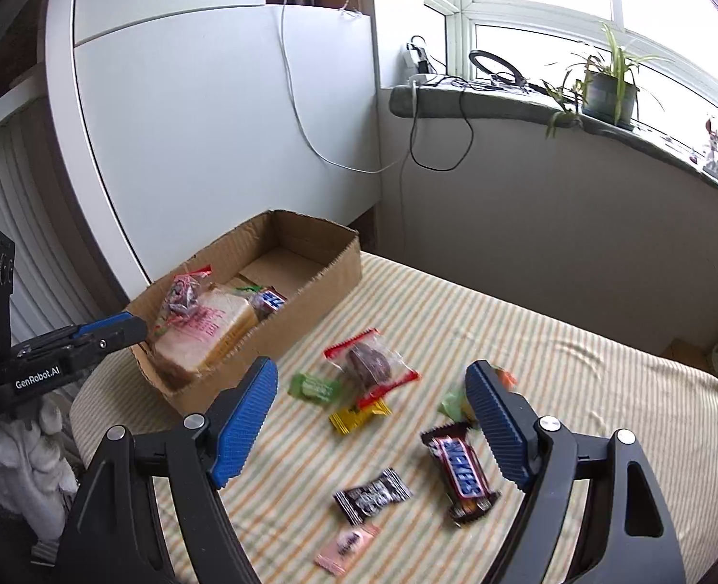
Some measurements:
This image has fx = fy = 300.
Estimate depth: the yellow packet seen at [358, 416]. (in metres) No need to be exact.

Roughly 0.22 m

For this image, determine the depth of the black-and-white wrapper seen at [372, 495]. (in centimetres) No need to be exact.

Roughly 17 cm

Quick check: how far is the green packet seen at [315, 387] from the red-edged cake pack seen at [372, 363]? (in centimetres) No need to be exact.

Roughly 6 cm

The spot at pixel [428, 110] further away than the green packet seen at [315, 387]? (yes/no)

Yes

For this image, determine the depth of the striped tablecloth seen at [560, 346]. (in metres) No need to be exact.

Roughly 0.25 m

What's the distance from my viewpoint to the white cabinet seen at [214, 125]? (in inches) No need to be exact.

Roughly 13 in

